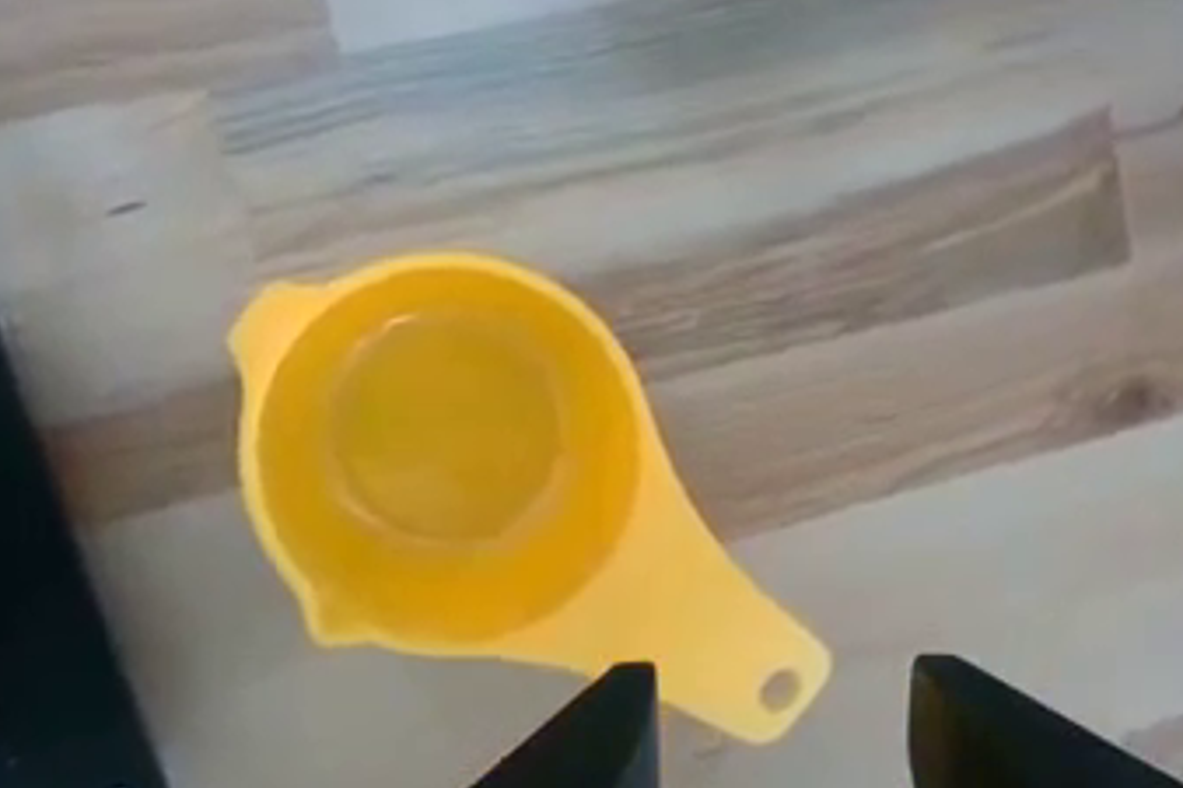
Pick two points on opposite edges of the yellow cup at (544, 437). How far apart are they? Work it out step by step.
Real size ≈ 7.4 cm
Opposite edges: (494, 659), (577, 298)
Size in the image = √((577 - 494)² + (659 - 298)²) = 370 px
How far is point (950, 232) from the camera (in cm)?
28.7
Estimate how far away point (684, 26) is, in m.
0.263
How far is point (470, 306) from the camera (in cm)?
24.9
